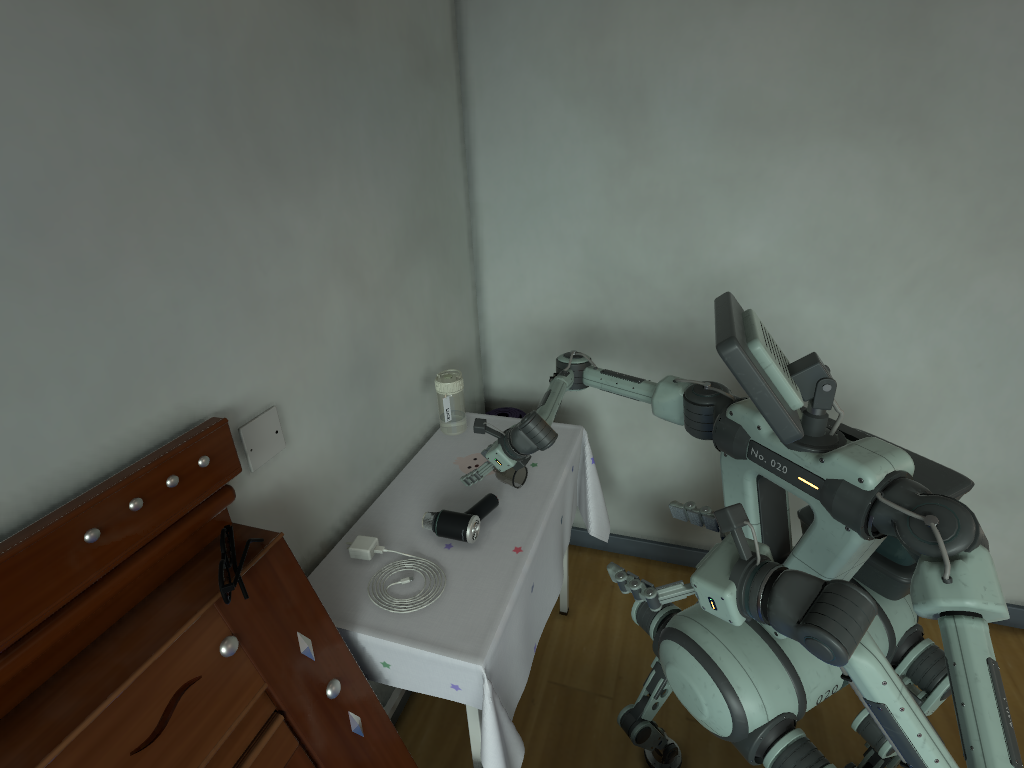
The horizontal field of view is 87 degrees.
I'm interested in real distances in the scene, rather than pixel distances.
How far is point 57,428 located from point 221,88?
53.0cm

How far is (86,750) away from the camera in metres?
0.573

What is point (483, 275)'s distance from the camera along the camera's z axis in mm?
1790

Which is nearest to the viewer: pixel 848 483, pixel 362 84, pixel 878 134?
pixel 848 483

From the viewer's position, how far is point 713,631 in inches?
40.69

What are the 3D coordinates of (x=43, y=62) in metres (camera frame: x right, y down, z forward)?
(-0.510, -0.350, 0.591)

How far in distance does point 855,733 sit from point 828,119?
1579mm

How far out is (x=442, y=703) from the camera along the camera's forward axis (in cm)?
156.1

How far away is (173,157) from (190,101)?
8.8 centimetres

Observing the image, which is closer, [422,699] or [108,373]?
[108,373]

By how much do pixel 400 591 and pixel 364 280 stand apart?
2.154ft

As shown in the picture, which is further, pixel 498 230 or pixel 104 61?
pixel 498 230

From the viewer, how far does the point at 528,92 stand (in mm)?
1516

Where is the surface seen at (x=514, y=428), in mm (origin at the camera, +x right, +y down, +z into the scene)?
(5, 86, 1048)

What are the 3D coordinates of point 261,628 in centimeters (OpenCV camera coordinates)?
(-35.9, 35.1, 77.8)

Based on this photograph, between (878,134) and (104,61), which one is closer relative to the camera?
(104,61)

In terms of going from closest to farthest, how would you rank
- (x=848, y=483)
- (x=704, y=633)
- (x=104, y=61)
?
(x=104, y=61) → (x=848, y=483) → (x=704, y=633)

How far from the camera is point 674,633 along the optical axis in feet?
3.505

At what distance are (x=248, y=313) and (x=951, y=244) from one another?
5.307ft

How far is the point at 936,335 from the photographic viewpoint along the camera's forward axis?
4.754 ft

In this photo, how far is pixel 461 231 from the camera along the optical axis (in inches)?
65.55

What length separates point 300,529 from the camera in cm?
107.4

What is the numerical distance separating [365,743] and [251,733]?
23.0 centimetres
